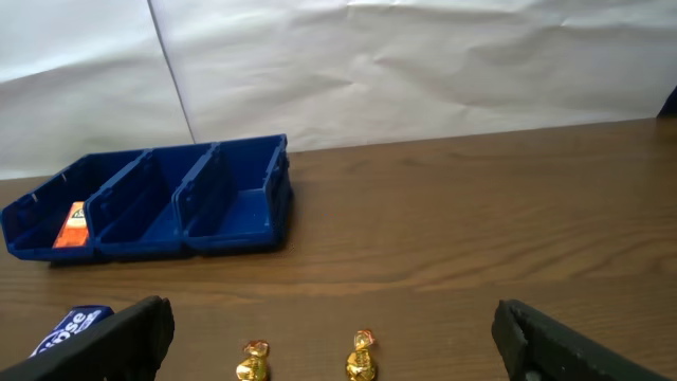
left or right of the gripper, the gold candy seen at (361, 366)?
right
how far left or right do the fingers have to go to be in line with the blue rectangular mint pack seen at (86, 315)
left 23 cm
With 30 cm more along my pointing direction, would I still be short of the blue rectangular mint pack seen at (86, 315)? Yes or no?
no
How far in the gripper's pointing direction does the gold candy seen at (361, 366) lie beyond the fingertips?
9 cm
